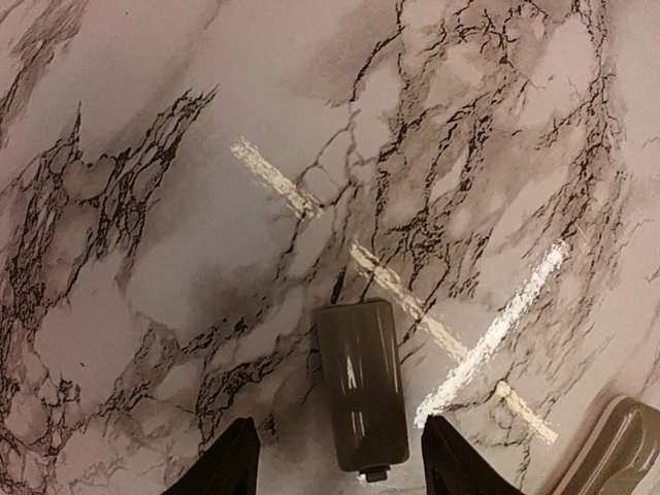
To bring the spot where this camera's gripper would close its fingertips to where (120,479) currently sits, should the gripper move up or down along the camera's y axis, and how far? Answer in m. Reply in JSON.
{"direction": "down", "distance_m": 0.041}

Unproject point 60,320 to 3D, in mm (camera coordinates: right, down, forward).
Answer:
(-106, 25, 103)

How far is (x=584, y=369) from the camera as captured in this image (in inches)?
4.40

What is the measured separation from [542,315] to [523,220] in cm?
3.5

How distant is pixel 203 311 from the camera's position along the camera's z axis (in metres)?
0.106

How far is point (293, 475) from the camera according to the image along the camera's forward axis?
109 mm

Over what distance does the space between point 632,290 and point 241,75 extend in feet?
0.578

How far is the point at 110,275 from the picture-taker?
0.341 feet

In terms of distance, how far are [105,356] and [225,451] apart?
0.220ft

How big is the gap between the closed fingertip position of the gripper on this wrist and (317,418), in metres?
0.017

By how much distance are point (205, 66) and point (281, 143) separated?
0.135 ft

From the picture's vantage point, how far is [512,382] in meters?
0.110

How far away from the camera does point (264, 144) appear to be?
0.105 metres

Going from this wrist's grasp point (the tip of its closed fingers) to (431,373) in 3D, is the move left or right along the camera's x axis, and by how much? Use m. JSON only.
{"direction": "right", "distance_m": 0.031}

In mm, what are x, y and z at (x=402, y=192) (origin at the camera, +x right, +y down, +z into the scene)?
(21, -20, 107)

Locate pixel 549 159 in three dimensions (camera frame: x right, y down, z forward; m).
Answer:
(0.078, -0.035, 0.108)

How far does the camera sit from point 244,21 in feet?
0.337

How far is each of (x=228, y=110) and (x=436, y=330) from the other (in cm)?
9.9

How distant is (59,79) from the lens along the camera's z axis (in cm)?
10.0

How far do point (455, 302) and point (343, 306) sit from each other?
0.037 meters

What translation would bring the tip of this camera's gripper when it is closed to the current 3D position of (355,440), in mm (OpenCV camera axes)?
(5, 6, 7)

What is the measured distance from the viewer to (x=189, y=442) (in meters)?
0.107
